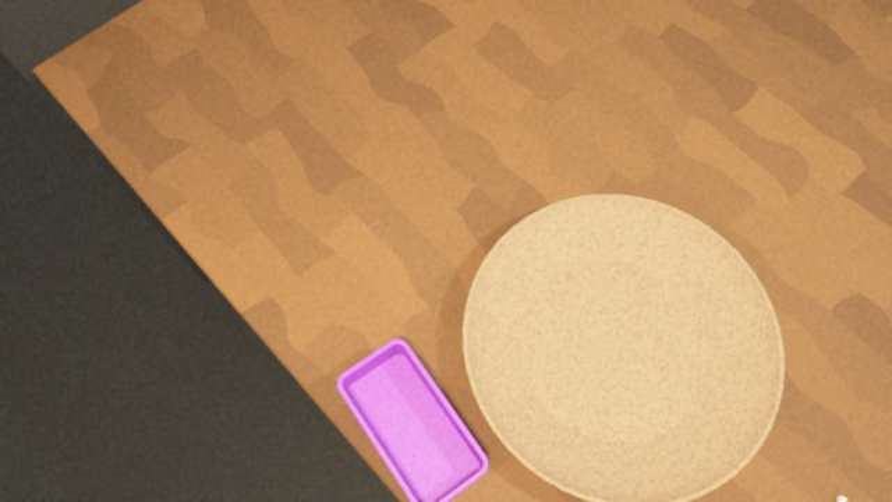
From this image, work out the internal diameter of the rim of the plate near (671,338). roughly 25.5 centimeters
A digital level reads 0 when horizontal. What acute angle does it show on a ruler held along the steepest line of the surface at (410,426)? roughly 0°
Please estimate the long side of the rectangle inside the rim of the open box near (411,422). roughly 11.8 centimeters
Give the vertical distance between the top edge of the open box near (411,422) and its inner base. roughly 3.4 centimeters
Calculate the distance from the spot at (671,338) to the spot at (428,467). roughly 23.4 centimeters
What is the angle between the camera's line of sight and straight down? roughly 22°
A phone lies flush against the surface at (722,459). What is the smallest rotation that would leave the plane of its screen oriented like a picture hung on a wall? roughly 54°
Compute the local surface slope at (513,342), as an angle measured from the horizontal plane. roughly 25°
